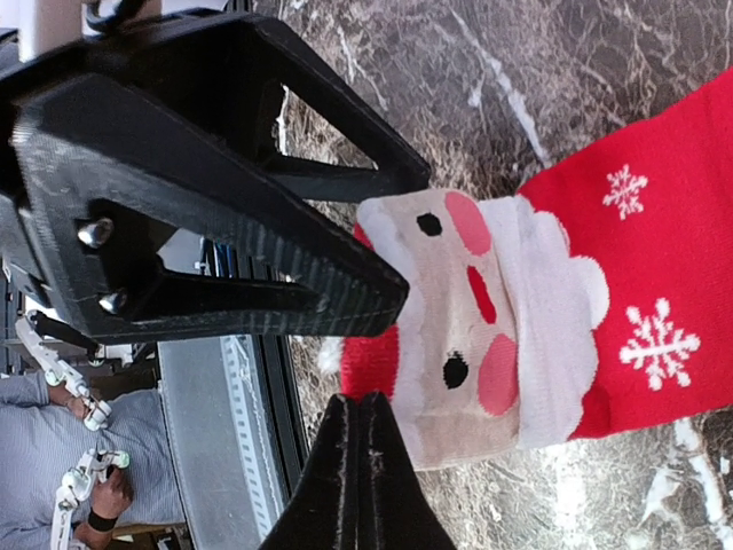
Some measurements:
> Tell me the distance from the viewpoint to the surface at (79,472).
around 69.2 centimeters
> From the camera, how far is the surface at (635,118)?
around 9.1 centimeters
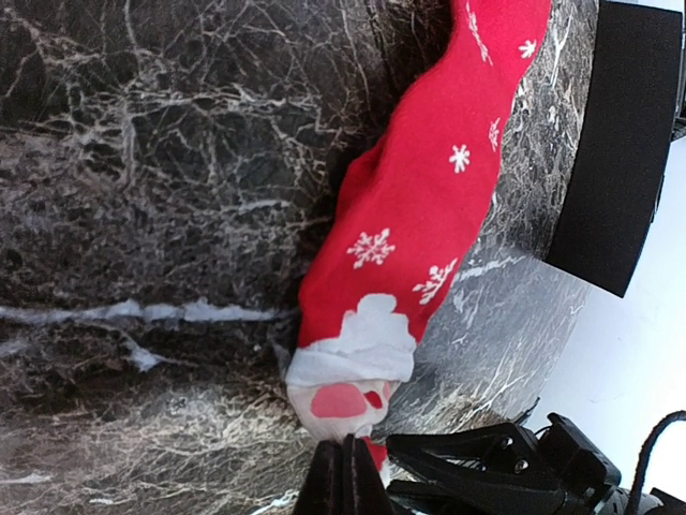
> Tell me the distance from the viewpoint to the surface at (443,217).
around 12.1 centimeters
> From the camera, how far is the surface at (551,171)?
around 21.7 centimeters
